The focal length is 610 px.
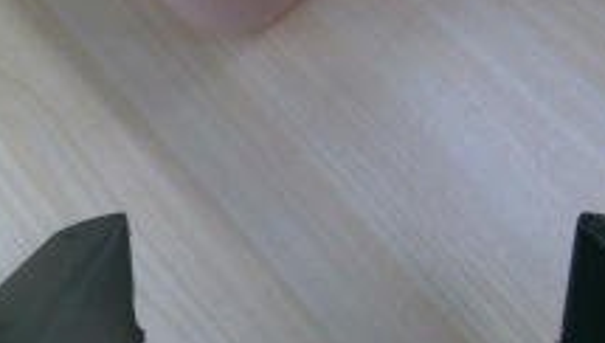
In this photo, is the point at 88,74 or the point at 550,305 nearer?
the point at 550,305

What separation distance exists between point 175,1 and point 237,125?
0.043m

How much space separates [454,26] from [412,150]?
0.036 metres

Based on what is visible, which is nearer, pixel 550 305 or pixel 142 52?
pixel 550 305

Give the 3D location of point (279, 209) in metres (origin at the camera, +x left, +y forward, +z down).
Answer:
(0.007, 0.176, 0.011)

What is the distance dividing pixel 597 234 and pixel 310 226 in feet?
0.303

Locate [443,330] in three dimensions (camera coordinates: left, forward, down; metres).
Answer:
(-0.039, 0.166, 0.044)

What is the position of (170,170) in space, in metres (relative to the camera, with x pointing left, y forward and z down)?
(0.039, 0.181, 0.000)

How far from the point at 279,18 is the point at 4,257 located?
111 millimetres

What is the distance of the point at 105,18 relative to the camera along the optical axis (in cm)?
18.9

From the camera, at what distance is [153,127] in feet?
0.602

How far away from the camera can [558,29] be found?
170 mm

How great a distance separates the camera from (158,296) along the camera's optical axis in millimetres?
178

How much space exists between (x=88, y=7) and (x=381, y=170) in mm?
103

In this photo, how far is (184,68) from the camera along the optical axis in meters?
0.184

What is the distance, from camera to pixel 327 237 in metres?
0.173

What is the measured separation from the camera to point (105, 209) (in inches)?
7.20

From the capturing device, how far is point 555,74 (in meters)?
0.169

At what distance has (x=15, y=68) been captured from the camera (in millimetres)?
192
